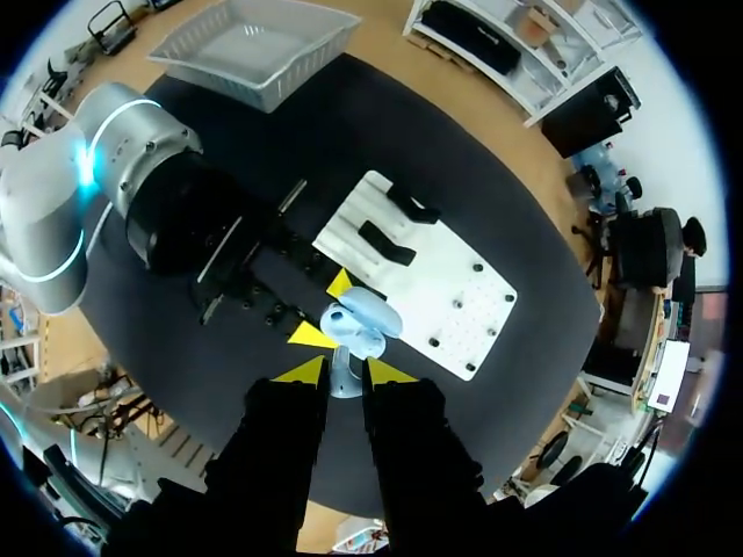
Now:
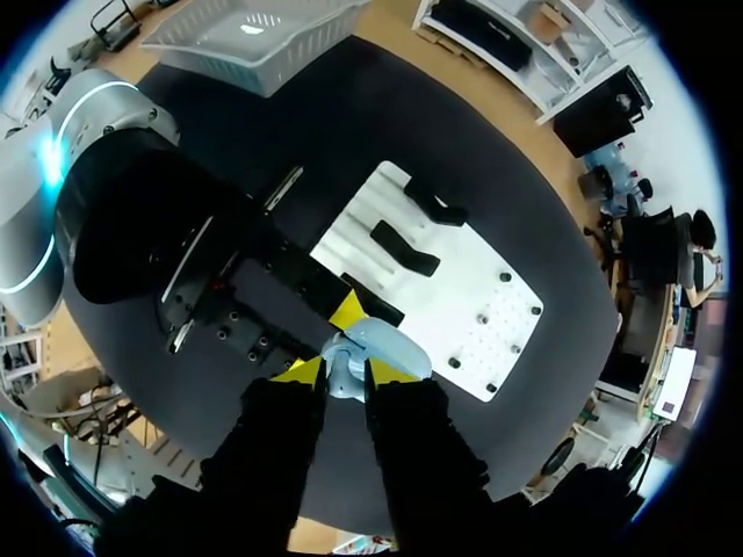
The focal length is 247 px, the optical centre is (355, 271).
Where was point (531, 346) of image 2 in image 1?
[507, 330]
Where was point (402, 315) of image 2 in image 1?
[385, 296]
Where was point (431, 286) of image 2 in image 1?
[410, 274]
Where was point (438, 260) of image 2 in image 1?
[414, 252]
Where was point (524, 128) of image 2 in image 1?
[511, 131]
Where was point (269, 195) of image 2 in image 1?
[282, 201]
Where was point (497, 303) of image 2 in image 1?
[471, 290]
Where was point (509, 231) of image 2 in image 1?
[481, 228]
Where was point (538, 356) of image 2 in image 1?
[515, 340]
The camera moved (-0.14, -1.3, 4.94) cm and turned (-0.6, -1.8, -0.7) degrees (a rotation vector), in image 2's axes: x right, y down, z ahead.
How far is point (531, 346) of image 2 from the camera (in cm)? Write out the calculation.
In image 1: (507, 330)
Lens distortion: too large to triangulate
Depth ≈ 27.8 cm
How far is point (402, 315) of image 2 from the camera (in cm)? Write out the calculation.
In image 1: (385, 296)
Lens distortion: small
With the camera's turn undone = (385, 296) rotated by (0.6, 1.8, 0.7) degrees = (393, 294)
Shift in y = 294 - 315 = -21 px
Pixels from centre = 294 - 271 = 23 px
Depth = (focal length × move down - pixels from centre × move ahead) / shift = (247 × (-1.3) - 23 × 4.94) / (-21) = (-321.1 - 113.62) / (-21) = -434.72 / (-21) = 20.7 cm
